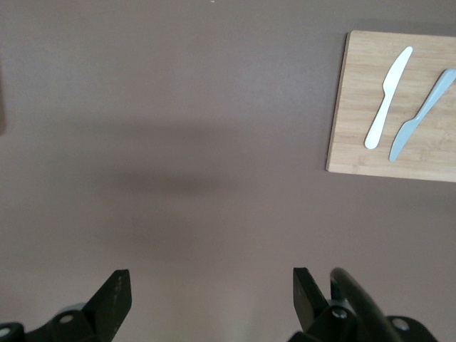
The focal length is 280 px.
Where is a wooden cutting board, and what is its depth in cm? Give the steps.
Location: (426, 157)
Edge pixels: (391, 176), (400, 34)
Apparent size = sqrt((400 - 391)^2 + (176 - 34)^2) = 142 px
True size ≈ 23.7 cm
Distance = focal length * true size / apparent size = 280 * 23.7 / 142 = 46.7 cm
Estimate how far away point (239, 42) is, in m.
0.46
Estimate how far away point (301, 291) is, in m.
0.13
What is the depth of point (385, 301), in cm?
57.5
